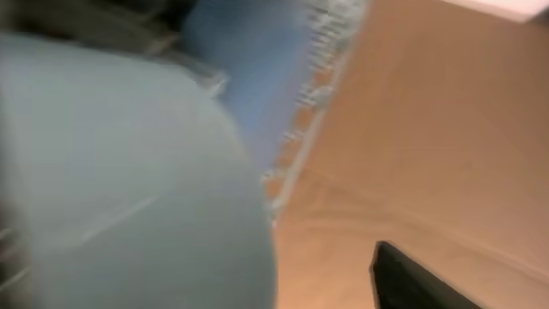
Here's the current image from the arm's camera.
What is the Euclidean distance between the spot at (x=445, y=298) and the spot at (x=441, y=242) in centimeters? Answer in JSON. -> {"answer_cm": 63.8}
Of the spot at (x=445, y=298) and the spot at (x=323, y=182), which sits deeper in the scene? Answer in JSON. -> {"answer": "spot at (x=323, y=182)"}
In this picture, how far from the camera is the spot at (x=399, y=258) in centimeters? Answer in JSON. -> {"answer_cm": 9.5}
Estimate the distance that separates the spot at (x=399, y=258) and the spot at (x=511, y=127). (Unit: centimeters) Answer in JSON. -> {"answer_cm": 65.2}
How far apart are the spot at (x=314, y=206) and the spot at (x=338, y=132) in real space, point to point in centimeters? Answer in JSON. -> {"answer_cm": 15.9}
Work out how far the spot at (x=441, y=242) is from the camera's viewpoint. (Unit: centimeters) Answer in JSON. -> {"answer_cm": 63.7}
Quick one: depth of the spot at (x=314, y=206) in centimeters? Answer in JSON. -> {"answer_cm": 69.2}
